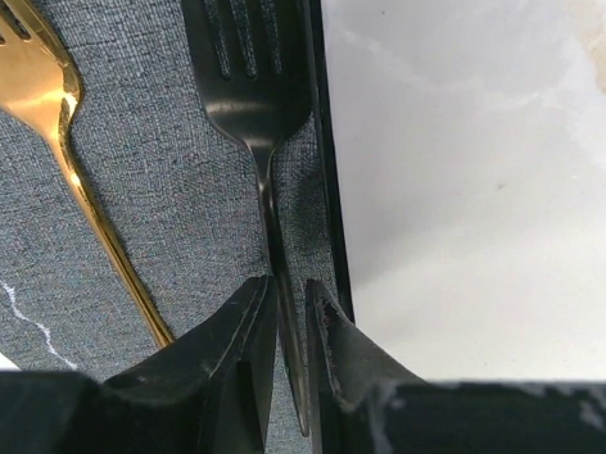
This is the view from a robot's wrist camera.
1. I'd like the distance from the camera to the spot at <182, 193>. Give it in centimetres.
14.2 cm.
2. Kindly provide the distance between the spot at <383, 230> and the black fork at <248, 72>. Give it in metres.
0.055 m.
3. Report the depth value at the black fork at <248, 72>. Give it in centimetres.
11.9 cm.
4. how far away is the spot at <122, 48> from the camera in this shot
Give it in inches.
4.5 in.
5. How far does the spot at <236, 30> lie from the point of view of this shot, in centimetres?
11.0 cm.
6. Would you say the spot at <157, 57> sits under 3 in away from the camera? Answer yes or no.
No.
